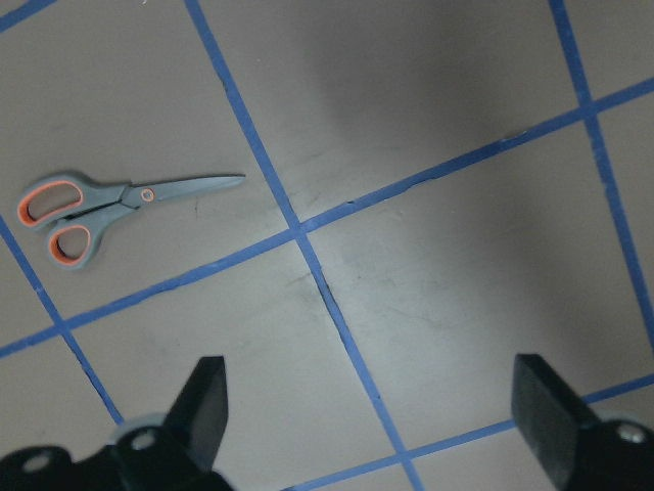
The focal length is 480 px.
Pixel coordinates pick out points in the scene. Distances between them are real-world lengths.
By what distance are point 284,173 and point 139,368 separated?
24.3cm

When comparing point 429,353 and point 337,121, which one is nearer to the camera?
point 337,121

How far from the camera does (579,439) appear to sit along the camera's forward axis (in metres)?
0.102

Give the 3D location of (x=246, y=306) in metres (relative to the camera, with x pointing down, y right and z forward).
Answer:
(0.057, -0.082, 0.441)

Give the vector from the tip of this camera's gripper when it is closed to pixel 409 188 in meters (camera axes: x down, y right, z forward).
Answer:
(-0.085, 0.050, 0.242)

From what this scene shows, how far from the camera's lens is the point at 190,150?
1.336 ft

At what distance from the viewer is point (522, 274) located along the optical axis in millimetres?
413

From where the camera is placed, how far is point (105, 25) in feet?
1.265

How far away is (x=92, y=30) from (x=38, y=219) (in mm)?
173

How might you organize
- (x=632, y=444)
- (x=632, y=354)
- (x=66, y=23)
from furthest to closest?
(x=632, y=354)
(x=66, y=23)
(x=632, y=444)

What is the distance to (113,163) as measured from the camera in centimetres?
41.5

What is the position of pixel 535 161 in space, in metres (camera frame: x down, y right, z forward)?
(-0.067, 0.162, 0.387)

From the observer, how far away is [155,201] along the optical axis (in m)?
0.421

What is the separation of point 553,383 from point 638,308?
35.8 centimetres

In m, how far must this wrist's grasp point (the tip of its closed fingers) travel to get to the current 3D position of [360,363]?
0.298

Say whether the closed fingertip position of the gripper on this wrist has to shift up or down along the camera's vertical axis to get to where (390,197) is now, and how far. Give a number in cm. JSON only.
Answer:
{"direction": "up", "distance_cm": 7.8}

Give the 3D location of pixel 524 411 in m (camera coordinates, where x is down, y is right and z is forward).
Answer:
(0.047, 0.053, 0.134)

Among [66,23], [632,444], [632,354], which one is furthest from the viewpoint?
[632,354]

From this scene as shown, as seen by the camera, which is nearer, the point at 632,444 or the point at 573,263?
the point at 632,444

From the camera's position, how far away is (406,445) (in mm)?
467

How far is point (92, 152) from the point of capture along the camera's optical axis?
41.3cm

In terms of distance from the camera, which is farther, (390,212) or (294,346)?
(294,346)

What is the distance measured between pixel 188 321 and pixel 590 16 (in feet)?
1.377

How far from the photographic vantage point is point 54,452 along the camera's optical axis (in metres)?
0.092

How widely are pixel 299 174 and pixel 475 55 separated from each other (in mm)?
167

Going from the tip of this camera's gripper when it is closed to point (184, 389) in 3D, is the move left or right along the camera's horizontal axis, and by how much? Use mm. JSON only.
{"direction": "left", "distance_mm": 49}

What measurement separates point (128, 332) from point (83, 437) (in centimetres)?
13.6
